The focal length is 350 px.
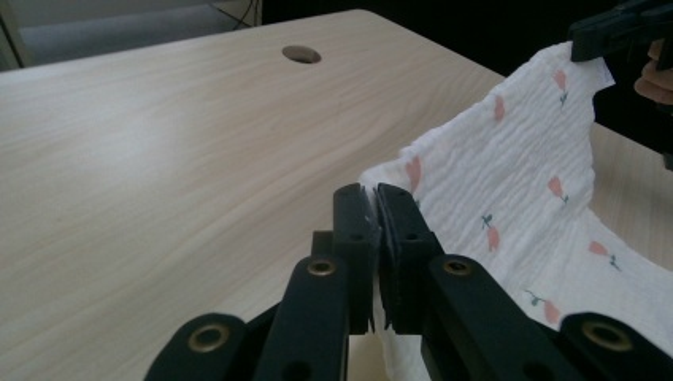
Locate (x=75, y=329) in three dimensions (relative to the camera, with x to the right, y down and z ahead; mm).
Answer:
(-126, 67, 164)

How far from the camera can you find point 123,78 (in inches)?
12.24

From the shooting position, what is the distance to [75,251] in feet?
0.625

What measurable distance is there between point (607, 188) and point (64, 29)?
69.81 inches

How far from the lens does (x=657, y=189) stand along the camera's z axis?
380mm

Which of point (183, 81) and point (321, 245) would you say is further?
point (183, 81)

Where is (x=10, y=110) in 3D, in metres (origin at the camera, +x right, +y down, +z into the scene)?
(-0.242, -0.060, 0.254)

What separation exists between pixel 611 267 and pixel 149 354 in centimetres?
31.2

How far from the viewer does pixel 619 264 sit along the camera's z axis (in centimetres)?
26.3

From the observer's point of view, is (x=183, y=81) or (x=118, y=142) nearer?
(x=118, y=142)

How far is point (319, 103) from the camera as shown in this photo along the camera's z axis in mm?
353

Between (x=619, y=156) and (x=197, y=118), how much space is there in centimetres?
48.3

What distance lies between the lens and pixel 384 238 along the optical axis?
0.288 feet

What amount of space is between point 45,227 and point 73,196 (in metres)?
0.026

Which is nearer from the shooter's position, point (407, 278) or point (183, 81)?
point (407, 278)

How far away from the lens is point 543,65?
0.235 metres

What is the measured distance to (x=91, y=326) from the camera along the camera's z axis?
0.545 feet

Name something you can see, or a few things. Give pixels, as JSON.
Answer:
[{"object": "cloth", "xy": [507, 183]}]
